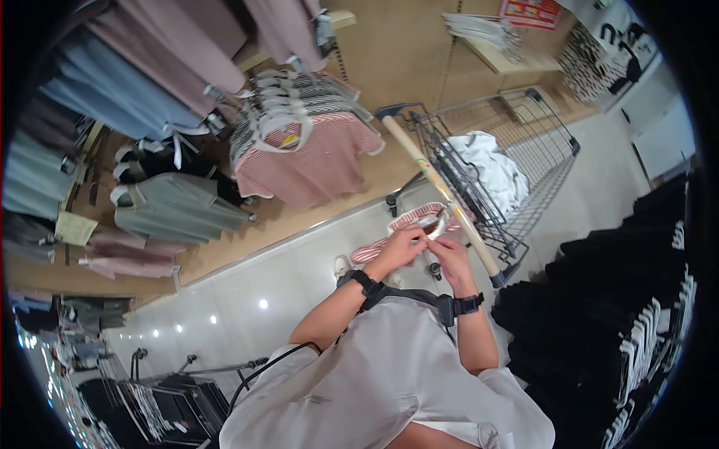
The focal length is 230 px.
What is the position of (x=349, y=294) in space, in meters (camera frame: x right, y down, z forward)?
(-0.008, 0.133, 0.421)

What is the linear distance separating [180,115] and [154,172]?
486 mm

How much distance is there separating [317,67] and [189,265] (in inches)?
73.85

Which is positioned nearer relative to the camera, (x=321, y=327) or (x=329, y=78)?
(x=321, y=327)

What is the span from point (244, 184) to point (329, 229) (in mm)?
740

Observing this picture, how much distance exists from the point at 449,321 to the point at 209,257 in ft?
5.65

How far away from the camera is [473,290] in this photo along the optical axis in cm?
41.2

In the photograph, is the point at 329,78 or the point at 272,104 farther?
the point at 329,78

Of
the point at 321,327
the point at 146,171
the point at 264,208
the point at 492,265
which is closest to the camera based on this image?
the point at 321,327

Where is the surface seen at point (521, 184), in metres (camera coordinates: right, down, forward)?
(0.719, -0.172, 0.777)

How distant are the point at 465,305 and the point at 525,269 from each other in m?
1.28

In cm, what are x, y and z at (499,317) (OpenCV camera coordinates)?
(96.0, 61.2, 120.3)

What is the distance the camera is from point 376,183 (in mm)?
1390

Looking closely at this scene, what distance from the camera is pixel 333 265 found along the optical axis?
1.40m

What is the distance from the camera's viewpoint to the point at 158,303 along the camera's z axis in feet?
5.23

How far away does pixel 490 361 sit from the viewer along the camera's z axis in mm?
347

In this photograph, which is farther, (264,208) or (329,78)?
(264,208)

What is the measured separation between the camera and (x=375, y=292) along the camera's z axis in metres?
0.45

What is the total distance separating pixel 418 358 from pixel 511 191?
826 millimetres

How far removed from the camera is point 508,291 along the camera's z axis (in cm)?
119.9

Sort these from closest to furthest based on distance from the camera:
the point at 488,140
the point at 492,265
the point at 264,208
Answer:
1. the point at 492,265
2. the point at 488,140
3. the point at 264,208

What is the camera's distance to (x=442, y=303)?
1.415ft

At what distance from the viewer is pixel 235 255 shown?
1.52 m
